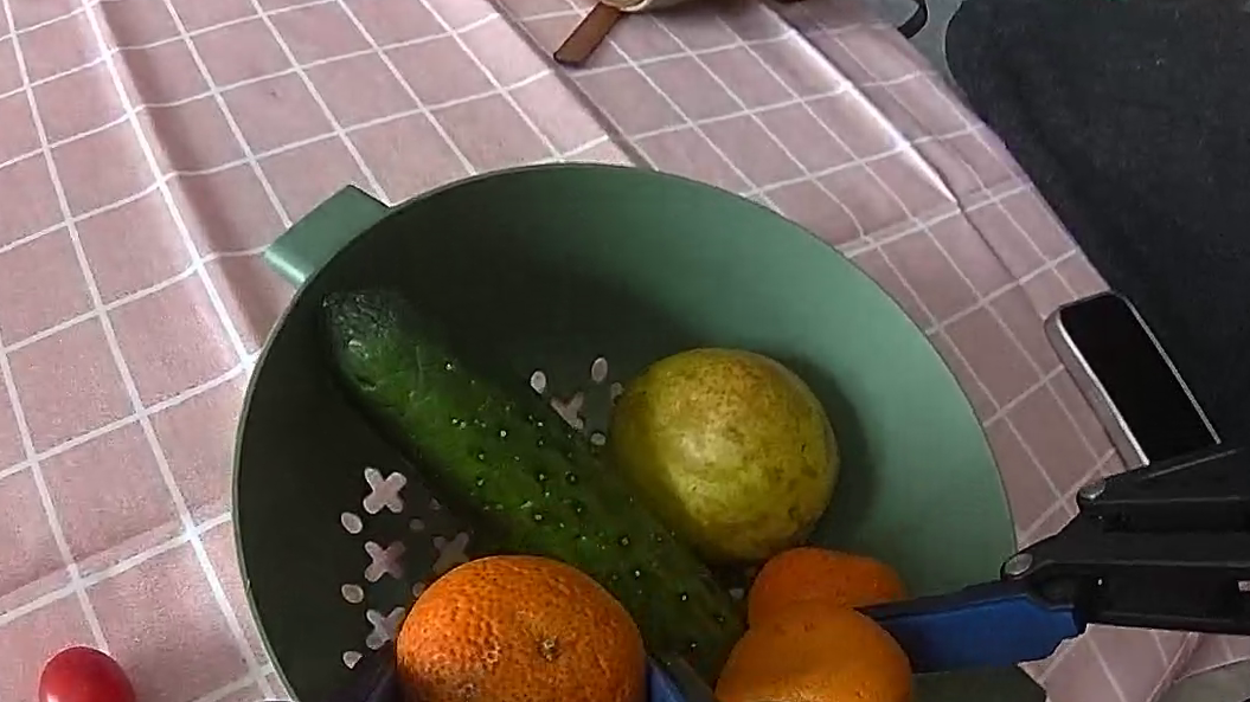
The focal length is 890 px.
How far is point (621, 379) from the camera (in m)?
0.298
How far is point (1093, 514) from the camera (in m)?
0.170
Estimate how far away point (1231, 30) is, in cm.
31.5
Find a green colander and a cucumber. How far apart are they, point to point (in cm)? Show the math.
Green colander: at (562, 278), depth ≈ 26.7 cm
Cucumber: at (497, 449), depth ≈ 21.0 cm
Difference in the image plane ≈ 5.6 cm
Depth difference = 26.7 − 21.0 = 5.7 cm
Straight-line distance = √(difference in the image plane² + depth difference²) = √(5.6² + 5.7²) = 8.0 cm
